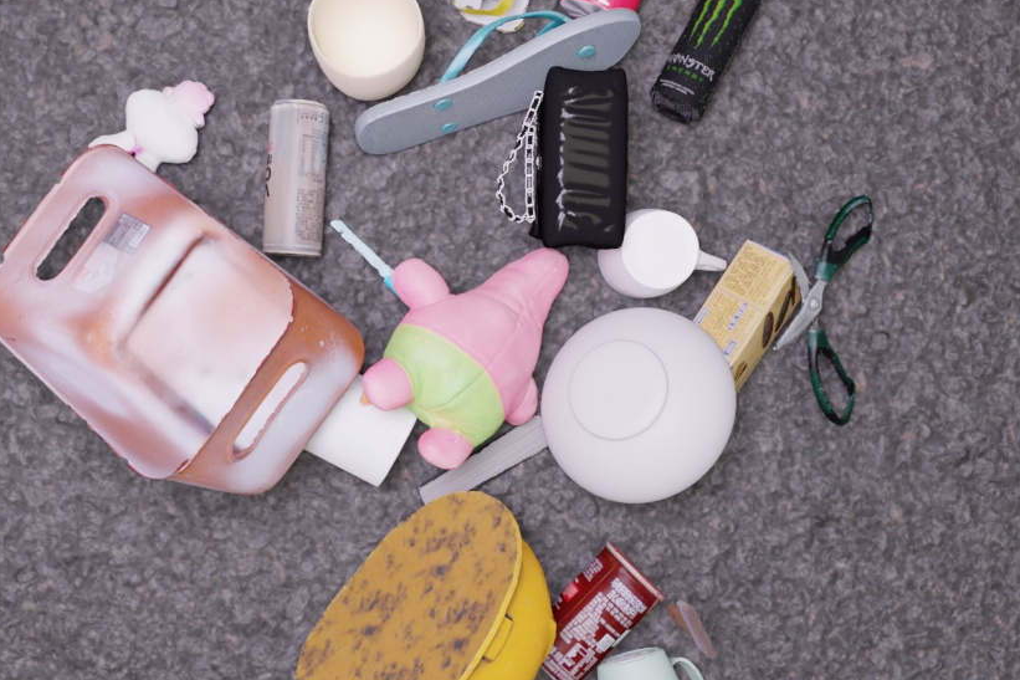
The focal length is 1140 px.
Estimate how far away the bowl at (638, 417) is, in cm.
99.2
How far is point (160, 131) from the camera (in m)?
1.001
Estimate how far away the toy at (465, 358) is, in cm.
100.1
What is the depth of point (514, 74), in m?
0.991
